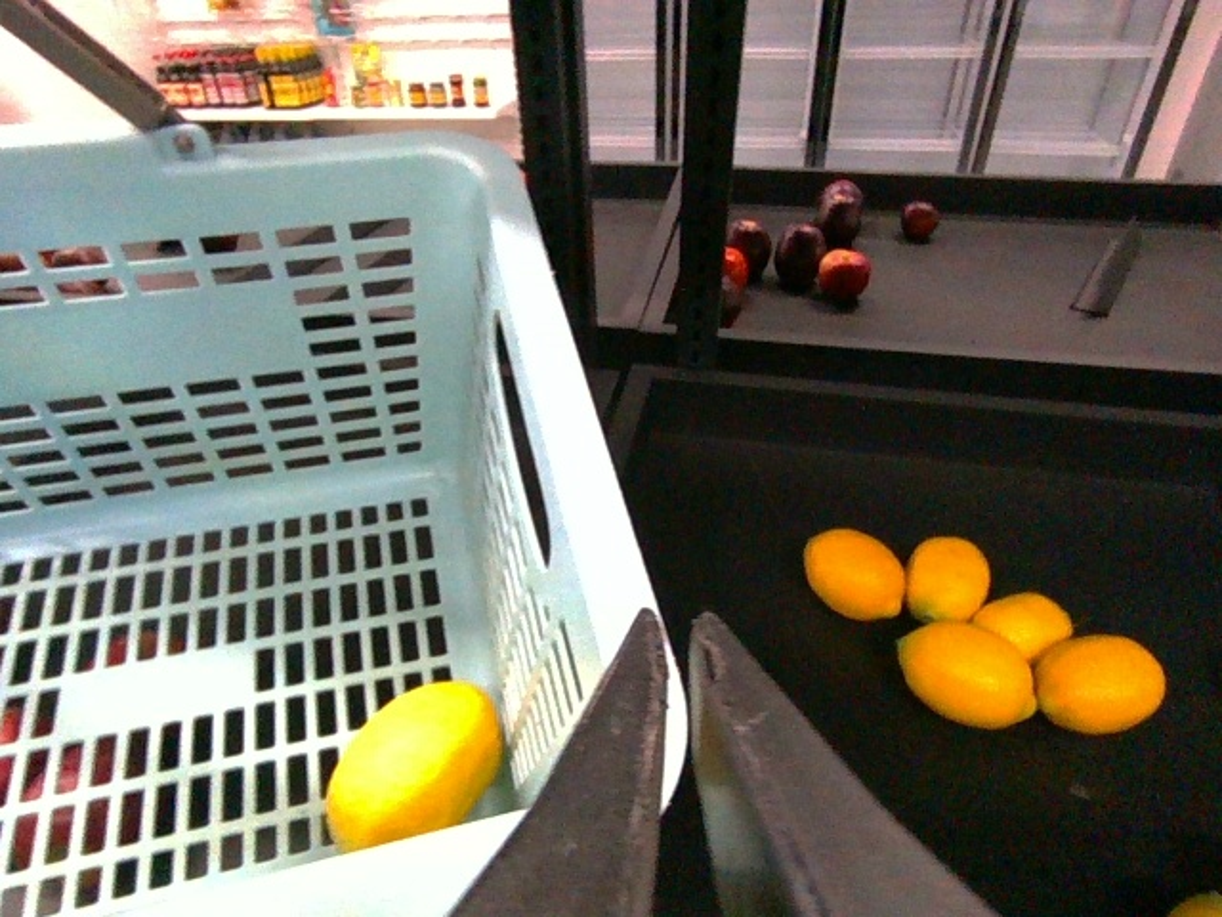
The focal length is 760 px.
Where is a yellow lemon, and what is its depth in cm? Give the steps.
Pixel: (854, 572)
Edges: (806, 574), (902, 574)
Apparent span = 902 - 806 = 96 px
Actual span ≈ 7.6 cm
Depth = focal length * actual span / apparent span = 760 * 7.6 / 96 = 60.2 cm
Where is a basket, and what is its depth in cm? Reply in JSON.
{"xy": [308, 486], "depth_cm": 42.3}
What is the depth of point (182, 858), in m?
0.31
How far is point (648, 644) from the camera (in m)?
0.09
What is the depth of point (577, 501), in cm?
21.7
